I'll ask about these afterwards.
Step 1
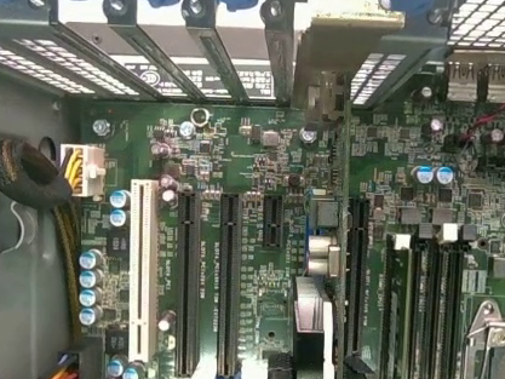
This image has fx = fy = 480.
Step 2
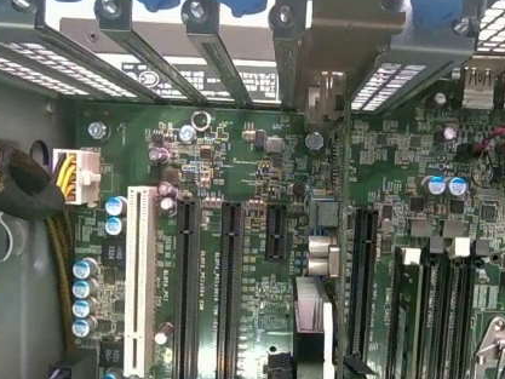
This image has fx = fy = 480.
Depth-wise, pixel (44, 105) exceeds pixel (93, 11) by four inches.
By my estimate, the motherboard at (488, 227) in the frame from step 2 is eight inches from the camera.
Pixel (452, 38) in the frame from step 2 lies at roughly four inches from the camera.
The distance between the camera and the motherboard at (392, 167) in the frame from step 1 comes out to nine inches.
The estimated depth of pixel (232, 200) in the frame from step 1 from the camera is nine inches.
